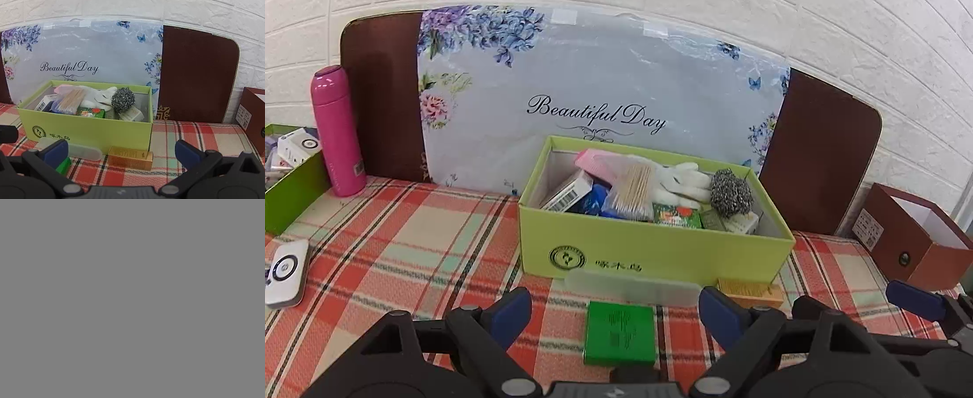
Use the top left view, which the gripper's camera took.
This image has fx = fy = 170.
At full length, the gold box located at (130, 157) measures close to 3.2 in.
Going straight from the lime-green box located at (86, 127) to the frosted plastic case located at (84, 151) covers 2.0 in.
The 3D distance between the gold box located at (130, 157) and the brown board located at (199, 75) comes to 10.4 in.
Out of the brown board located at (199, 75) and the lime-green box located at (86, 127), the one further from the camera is the brown board.
